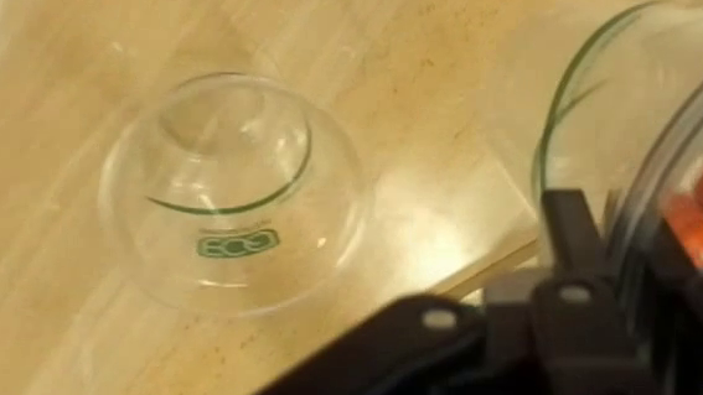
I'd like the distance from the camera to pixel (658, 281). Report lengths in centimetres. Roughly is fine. Estimated at 14 centimeters.
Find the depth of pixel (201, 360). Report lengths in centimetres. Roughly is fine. The camera is 48 centimeters from pixel (201, 360).
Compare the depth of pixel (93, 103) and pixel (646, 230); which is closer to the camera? The closer one is pixel (646, 230).
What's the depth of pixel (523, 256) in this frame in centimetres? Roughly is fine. About 50 centimeters from the camera.
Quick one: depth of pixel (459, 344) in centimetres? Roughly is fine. The depth is 12 centimeters.
